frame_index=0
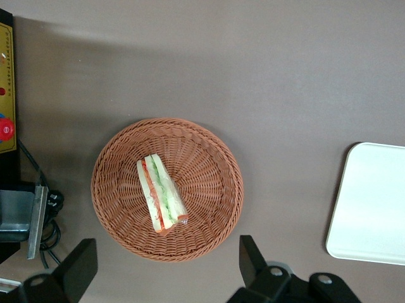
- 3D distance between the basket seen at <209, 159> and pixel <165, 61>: 0.211 m
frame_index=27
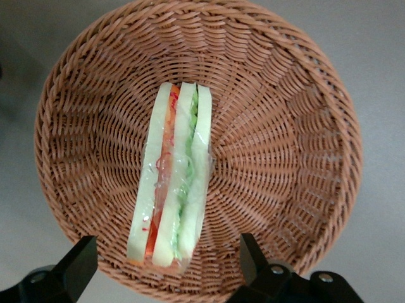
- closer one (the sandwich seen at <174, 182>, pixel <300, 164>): the sandwich seen at <174, 182>
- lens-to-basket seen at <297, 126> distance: 0.236 m
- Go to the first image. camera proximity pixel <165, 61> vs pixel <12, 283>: pixel <165, 61>
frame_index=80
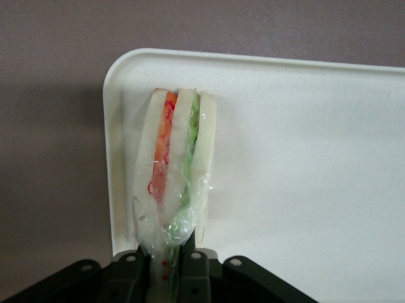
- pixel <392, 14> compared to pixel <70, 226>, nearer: pixel <392, 14>
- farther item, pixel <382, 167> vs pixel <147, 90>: pixel <382, 167>
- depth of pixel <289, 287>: 0.094 m
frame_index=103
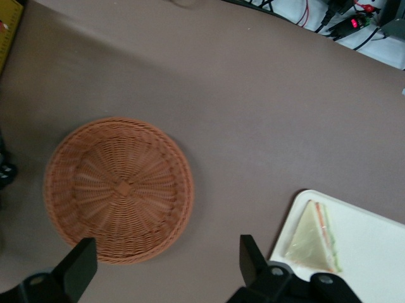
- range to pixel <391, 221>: 0.556 m
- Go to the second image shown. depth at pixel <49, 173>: 0.237 m
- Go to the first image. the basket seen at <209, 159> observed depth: 0.502 m
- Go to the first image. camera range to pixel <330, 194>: 0.526 m
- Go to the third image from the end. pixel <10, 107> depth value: 0.281 m
